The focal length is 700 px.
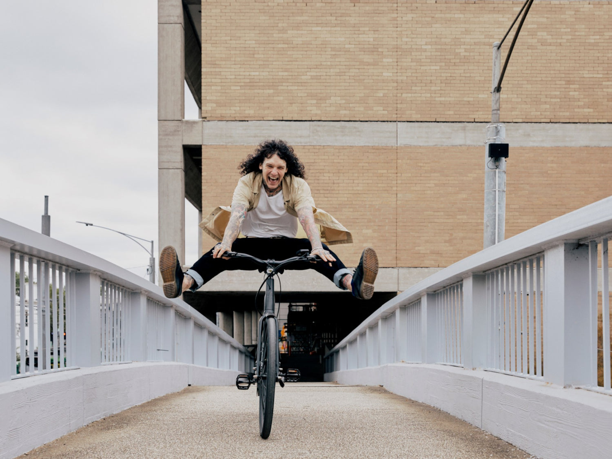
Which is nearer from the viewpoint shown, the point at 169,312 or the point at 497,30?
the point at 169,312

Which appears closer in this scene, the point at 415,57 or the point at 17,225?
the point at 17,225

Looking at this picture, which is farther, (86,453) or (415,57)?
(415,57)

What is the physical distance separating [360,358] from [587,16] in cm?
1442

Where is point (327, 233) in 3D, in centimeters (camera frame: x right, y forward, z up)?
(21, 660, -4)

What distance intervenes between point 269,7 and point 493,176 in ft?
40.4

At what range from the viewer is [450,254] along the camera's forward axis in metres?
22.7

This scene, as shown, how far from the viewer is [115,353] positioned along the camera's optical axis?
710 centimetres

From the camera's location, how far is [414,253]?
892 inches

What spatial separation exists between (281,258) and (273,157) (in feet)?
2.85

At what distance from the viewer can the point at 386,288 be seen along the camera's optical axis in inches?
883

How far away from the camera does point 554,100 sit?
2283 centimetres

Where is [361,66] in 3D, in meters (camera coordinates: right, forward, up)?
(1.80, 22.72, 5.28)

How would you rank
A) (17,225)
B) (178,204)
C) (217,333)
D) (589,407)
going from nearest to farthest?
(589,407)
(17,225)
(217,333)
(178,204)

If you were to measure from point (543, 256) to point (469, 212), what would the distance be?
1855cm

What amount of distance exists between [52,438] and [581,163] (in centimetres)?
2129

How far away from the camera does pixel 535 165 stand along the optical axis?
2281cm

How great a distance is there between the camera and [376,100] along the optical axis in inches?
895

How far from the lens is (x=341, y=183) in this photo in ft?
74.3

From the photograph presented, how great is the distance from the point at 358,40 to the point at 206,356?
41.0ft

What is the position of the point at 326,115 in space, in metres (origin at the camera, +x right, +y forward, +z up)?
(0.65, 22.67, 3.69)

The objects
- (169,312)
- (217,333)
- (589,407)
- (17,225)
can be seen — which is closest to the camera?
(589,407)

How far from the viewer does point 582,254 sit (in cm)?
403
